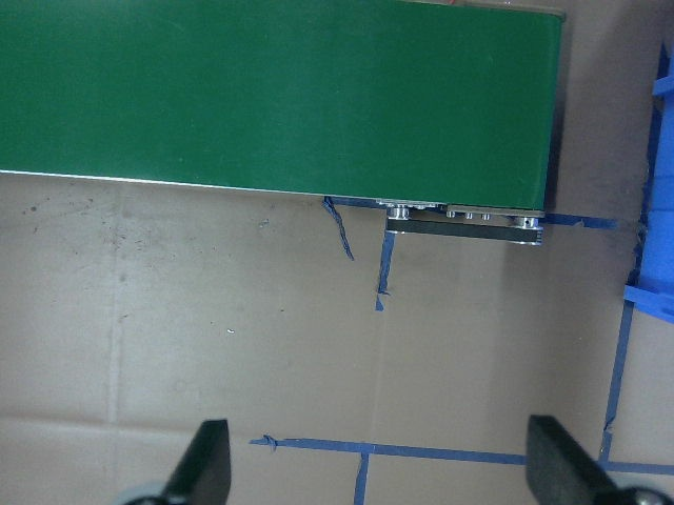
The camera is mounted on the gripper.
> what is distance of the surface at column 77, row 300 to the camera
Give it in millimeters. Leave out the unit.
459
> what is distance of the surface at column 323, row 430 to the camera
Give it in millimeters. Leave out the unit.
476
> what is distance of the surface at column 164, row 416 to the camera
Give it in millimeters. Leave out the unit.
472
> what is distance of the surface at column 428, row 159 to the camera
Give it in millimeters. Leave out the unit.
382
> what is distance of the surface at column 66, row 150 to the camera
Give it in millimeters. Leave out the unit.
375
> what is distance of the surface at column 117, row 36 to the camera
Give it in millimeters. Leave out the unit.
370
